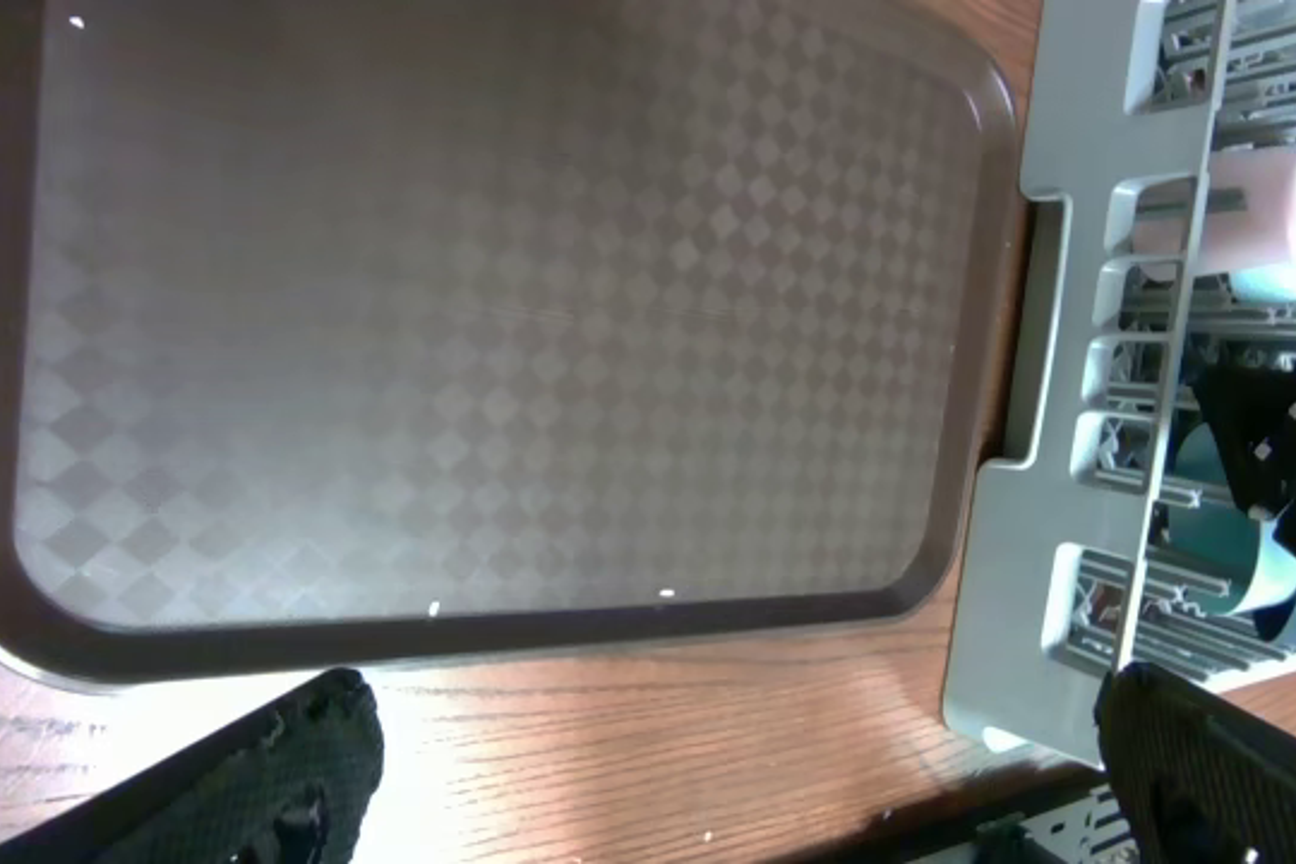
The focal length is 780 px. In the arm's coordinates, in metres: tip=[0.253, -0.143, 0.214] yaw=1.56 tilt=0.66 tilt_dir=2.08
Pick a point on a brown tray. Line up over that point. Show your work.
Brown tray: at (483, 291)
Going straight down, the gripper lands at: (380, 451)
Gap right in the image ≈ 0.038 m
Gap up in the image ≈ 0.057 m
Image right, in the arm's axes = (cos(yaw), sin(yaw)) = (cos(1.56), sin(1.56)) = (0.011, 1.000)
Image up, in the arm's axes = (-sin(yaw), cos(yaw)) = (-1.000, 0.011)
Move = gap right * image right + gap up * image up = 0.038 * (0.011, 1.000) + 0.057 * (-1.000, 0.011) = (-0.057, 0.039) m
Goal = tip + move = (0.253, -0.143) + (-0.057, 0.039) = (0.196, -0.104) m
Length of the move = sqrt((-0.057)^2 + 0.039^2) = 0.069 m
Lined up already (within 0.02 m)? 0.069 >= 0.02, so no
